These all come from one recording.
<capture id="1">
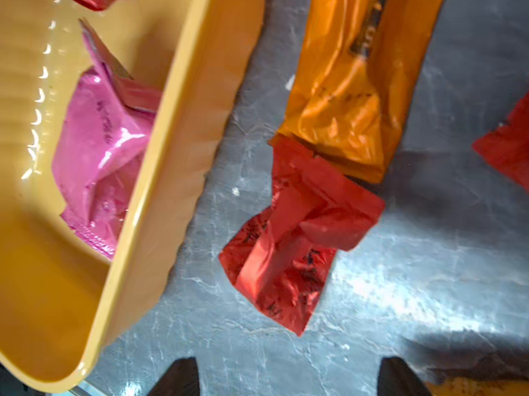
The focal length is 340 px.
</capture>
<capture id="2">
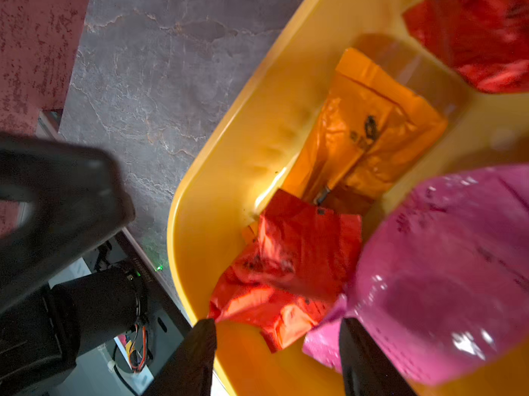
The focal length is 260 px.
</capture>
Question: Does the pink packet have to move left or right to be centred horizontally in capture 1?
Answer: right

